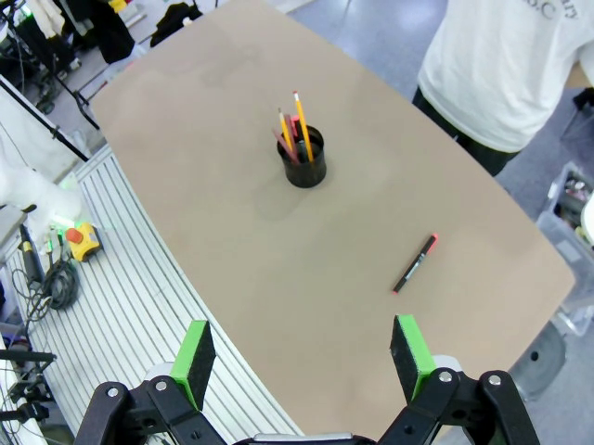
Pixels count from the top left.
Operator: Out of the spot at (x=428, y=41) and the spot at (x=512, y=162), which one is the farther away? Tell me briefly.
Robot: the spot at (x=428, y=41)
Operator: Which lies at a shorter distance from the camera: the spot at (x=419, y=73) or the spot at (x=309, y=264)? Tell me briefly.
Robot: The spot at (x=309, y=264) is nearer.
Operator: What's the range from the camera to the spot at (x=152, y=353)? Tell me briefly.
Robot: It's 723 mm away.
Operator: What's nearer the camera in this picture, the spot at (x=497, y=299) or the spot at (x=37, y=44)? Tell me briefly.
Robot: The spot at (x=497, y=299) is nearer the lens.
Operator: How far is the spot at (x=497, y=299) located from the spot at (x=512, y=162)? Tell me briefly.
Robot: approx 1405 mm
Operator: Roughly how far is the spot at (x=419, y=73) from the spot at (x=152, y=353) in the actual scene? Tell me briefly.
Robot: They're about 993 mm apart.
